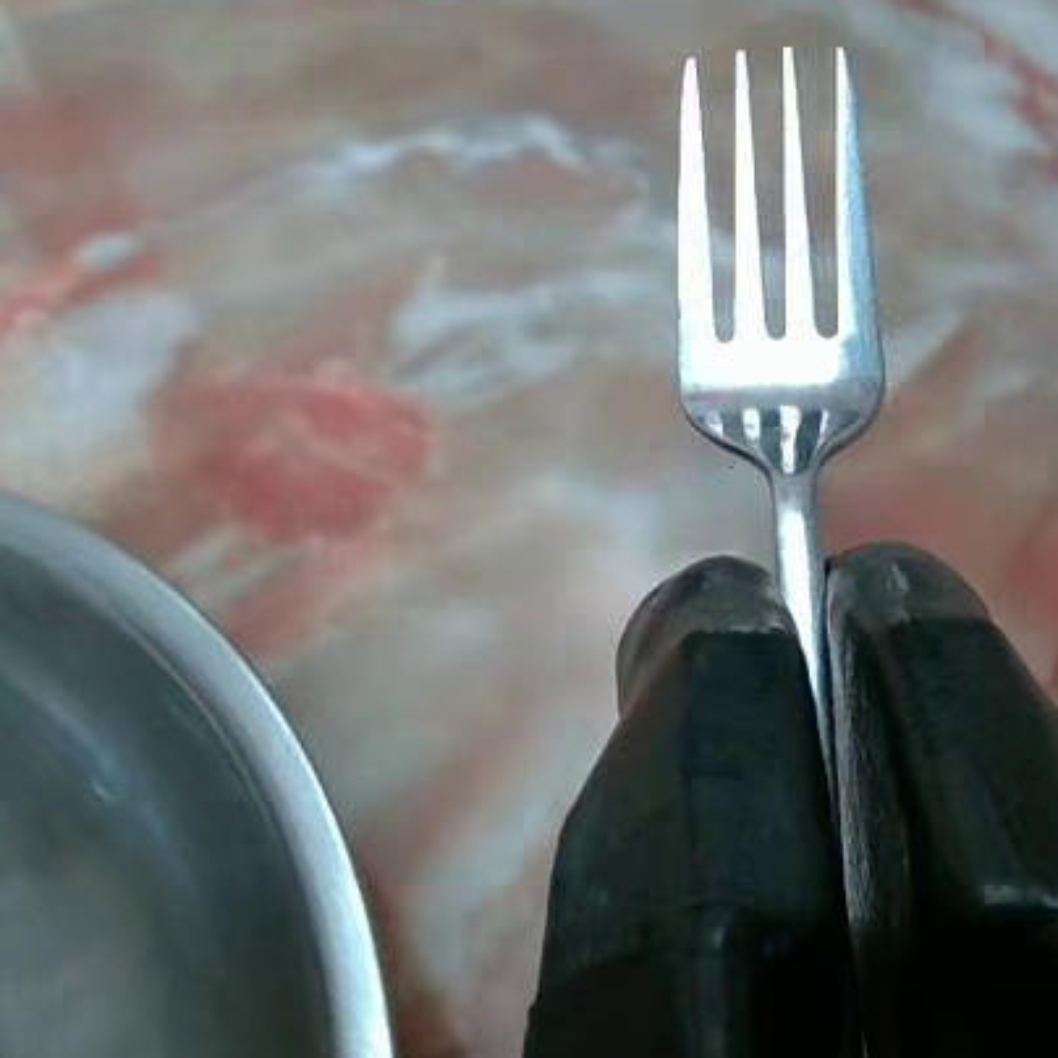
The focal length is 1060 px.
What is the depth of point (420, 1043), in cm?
11.9
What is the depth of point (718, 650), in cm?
7.6
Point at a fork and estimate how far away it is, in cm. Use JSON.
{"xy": [779, 362], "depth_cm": 12.3}
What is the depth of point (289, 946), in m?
0.105
